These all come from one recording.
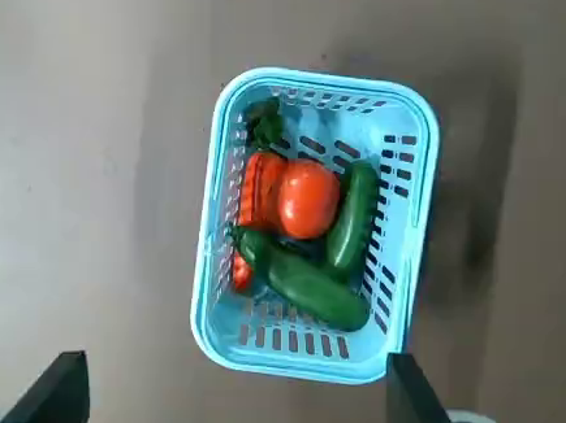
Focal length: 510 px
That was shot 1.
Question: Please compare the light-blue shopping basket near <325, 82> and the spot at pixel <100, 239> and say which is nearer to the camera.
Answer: The light-blue shopping basket near <325, 82>

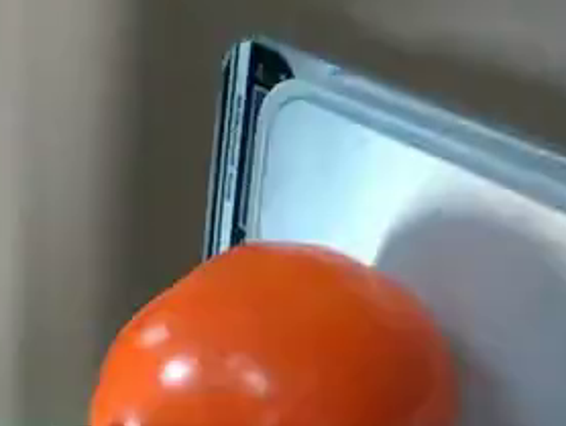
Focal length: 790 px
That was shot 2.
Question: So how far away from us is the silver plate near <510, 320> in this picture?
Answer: Around 17.7 centimetres

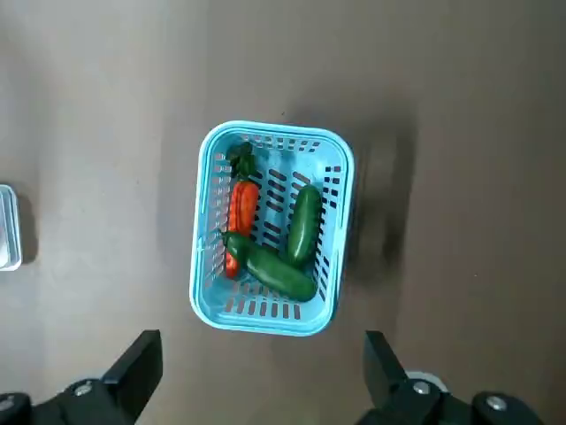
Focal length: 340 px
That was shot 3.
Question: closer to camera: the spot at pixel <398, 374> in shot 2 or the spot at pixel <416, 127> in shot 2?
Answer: The spot at pixel <398, 374> in shot 2

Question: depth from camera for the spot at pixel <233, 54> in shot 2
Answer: Around 28.6 centimetres

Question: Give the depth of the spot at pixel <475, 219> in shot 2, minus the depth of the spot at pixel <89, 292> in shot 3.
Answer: -43.1 centimetres

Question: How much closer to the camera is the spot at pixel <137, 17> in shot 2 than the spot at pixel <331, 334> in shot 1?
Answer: 15.9 centimetres

